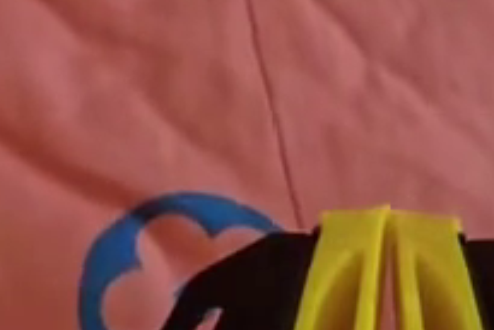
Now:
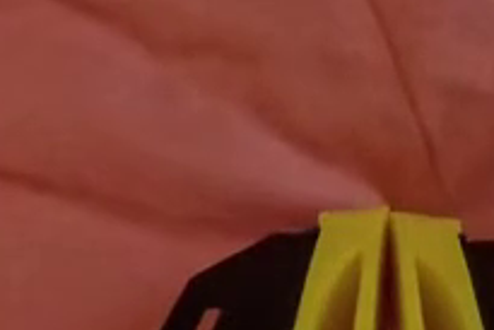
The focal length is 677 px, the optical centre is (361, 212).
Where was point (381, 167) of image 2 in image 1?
[245, 163]
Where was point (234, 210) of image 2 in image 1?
[125, 175]
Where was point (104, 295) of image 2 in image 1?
[10, 212]
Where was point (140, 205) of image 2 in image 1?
[53, 150]
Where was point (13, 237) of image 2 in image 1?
out of view
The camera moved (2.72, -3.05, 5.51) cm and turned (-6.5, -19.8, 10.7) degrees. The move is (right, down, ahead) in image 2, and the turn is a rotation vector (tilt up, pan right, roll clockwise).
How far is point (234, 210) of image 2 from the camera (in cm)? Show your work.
Match in image 1: (125, 175)
Lens distortion: too large to triangulate
Estimated depth ≈ 16.6 cm
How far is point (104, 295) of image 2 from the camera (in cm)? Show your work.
Match in image 1: (10, 212)
Lens distortion: too large to triangulate
Estimated depth ≈ 16.2 cm
